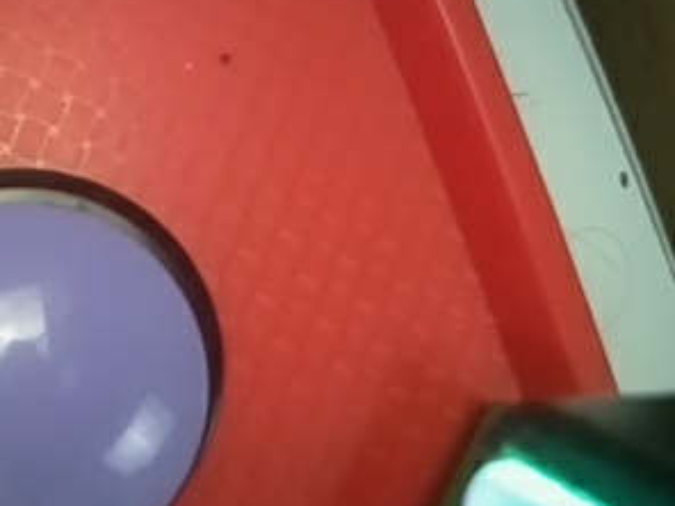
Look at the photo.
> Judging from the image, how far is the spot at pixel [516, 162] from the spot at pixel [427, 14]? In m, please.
0.041 meters.
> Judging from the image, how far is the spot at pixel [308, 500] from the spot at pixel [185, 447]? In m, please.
0.051 meters.
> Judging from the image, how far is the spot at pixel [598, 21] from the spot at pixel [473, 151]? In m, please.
0.062 meters.
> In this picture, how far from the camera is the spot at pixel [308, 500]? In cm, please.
18.2 centimeters.
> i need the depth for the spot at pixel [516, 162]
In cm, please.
18.7 centimeters.
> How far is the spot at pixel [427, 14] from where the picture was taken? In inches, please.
7.2 inches.
